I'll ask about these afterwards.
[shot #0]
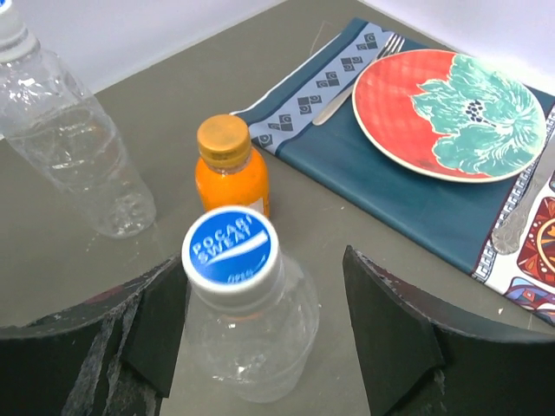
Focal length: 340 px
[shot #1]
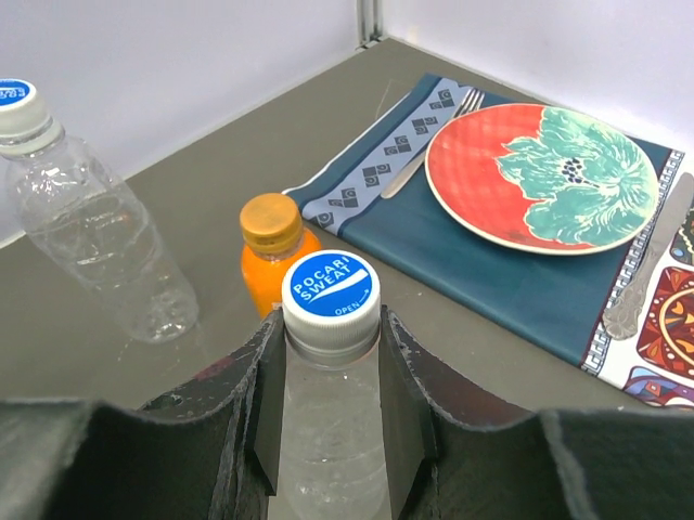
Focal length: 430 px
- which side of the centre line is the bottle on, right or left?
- Left
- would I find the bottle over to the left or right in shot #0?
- Left
